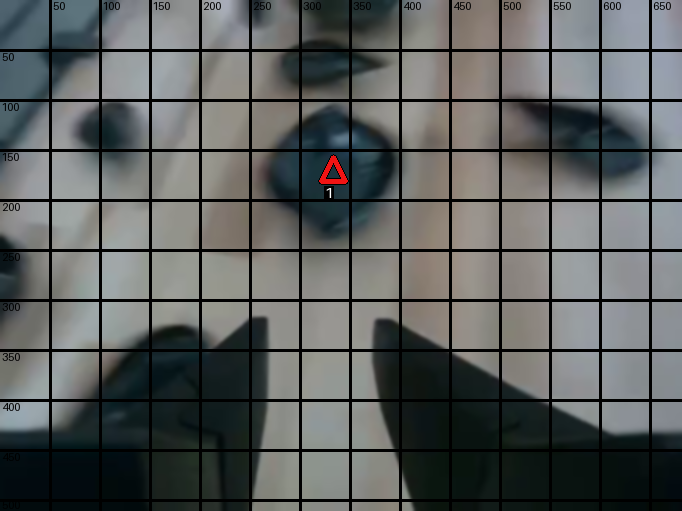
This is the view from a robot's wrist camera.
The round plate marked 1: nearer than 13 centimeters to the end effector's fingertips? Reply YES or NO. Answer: NO
